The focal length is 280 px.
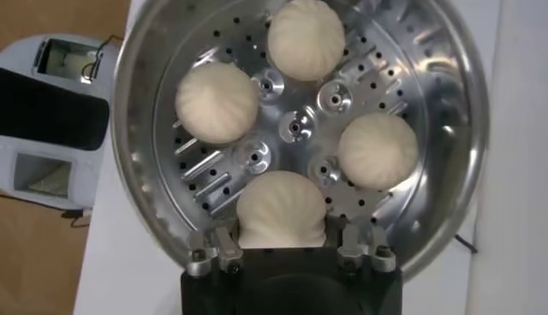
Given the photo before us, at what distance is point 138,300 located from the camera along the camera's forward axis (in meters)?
0.41

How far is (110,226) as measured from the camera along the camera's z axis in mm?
414

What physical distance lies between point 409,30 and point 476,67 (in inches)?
2.97

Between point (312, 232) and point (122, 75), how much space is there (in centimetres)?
18.8

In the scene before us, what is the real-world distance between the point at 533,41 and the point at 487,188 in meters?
0.25

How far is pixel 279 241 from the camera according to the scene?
21.3cm

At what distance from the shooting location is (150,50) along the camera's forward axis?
0.23 m

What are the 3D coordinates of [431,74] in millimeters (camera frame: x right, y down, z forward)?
(147, -83, 266)

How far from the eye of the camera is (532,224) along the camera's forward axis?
43.7 centimetres

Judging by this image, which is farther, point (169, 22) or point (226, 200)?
point (226, 200)

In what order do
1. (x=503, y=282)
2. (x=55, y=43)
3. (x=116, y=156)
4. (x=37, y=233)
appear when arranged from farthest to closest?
1. (x=37, y=233)
2. (x=55, y=43)
3. (x=503, y=282)
4. (x=116, y=156)

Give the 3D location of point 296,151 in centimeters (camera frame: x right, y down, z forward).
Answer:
(2.1, -1.1, 28.9)

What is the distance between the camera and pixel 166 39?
0.25m

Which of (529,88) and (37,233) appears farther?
(37,233)

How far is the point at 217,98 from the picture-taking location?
0.24 m

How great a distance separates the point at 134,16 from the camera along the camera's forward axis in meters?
0.43

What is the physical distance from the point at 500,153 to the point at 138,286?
0.59m

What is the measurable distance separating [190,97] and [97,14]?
4.126 ft

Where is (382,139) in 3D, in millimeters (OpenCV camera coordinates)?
(93, -20, 245)

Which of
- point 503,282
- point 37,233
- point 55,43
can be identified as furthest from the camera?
point 37,233

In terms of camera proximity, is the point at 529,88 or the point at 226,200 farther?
the point at 529,88

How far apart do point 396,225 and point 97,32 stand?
135.9 centimetres

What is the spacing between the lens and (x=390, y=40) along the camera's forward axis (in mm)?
298
